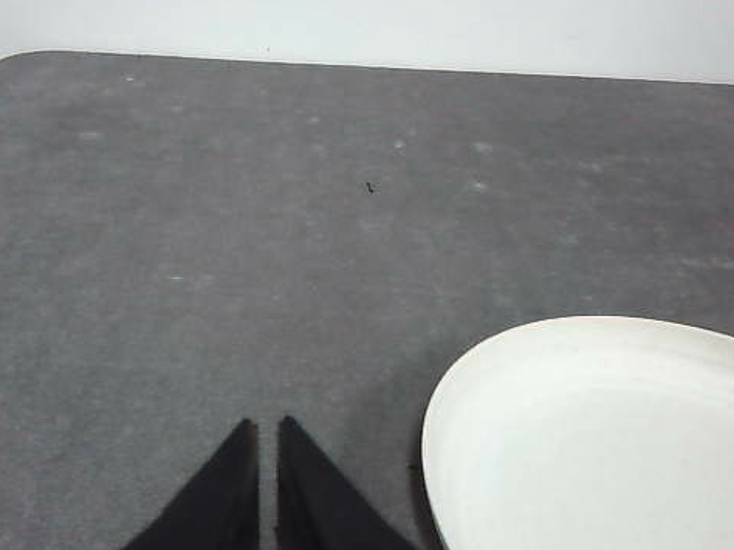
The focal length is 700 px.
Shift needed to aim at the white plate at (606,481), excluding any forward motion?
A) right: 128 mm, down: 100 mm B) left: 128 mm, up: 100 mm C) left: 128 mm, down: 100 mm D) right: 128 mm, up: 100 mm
A
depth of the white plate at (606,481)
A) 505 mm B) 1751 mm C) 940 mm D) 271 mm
D
